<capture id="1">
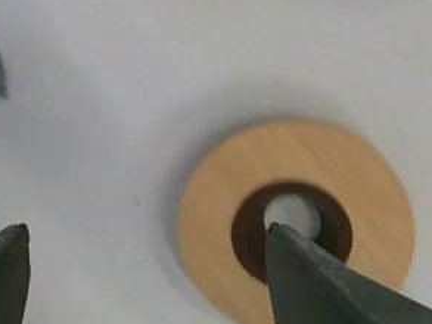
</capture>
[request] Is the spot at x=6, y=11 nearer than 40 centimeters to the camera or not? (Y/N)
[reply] Y
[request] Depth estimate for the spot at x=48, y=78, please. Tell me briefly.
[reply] Around 32.3 centimeters.
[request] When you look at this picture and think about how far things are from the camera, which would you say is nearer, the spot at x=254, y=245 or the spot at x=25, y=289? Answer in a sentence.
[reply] The spot at x=25, y=289 is closer to the camera.
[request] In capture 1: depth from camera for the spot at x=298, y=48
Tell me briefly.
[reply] Maybe 30.0 centimeters.
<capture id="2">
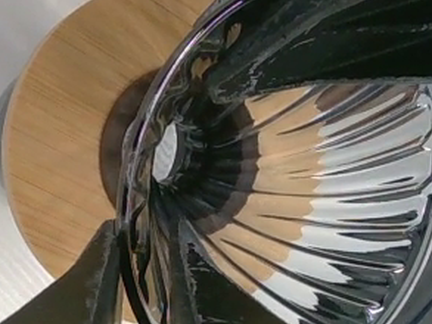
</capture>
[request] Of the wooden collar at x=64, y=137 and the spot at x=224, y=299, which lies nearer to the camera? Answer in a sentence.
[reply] The spot at x=224, y=299 is closer.
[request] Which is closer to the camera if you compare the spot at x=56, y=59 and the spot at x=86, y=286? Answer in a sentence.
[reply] The nearer one is the spot at x=86, y=286.
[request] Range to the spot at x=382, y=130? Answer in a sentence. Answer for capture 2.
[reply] It's 18.9 centimeters away.
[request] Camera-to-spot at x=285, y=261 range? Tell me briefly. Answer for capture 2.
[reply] Estimated at 19.6 centimeters.
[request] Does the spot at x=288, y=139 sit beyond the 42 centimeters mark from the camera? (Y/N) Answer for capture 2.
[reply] N
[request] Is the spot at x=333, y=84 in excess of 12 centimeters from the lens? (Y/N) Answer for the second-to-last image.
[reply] Y
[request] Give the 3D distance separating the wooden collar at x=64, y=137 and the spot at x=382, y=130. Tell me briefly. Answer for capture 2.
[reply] approx 10.1 centimeters
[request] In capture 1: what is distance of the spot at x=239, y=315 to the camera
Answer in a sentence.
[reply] The spot at x=239, y=315 sits about 32.0 centimeters away.
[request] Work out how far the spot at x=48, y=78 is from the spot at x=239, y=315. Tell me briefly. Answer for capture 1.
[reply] About 17.2 centimeters apart.
